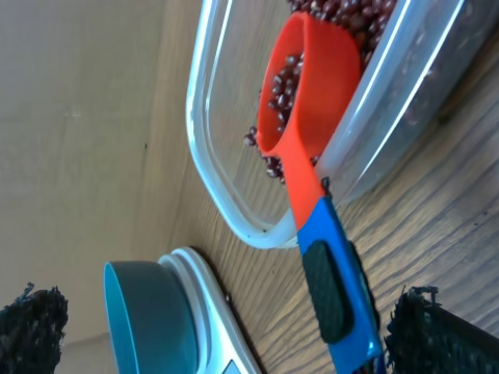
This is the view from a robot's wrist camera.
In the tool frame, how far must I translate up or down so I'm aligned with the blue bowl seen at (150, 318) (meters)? In the gripper's frame, the vertical correction needed to align with the blue bowl seen at (150, 318) is 0.168 m down.
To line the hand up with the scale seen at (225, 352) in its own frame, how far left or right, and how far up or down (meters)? The in-plane displacement from the gripper axis to the scale seen at (225, 352) amounts to 0.008 m to the left and 0.211 m down.
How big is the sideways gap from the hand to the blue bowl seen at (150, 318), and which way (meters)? Something like 0.076 m to the left.
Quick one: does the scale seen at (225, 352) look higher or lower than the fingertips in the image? In the image, the scale seen at (225, 352) appears lower than the fingertips.
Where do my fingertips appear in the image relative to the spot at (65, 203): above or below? The fingertips appear below the spot at (65, 203) in the image.
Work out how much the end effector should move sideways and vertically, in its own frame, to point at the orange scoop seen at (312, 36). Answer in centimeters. Move 3.1 cm to the right and 6.9 cm up.
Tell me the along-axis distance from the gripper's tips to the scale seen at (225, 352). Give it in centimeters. About 15.7 cm, forward only.
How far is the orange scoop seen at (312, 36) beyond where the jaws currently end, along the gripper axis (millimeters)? That'd be 70 mm.
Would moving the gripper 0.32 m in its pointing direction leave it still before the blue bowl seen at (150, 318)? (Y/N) N.
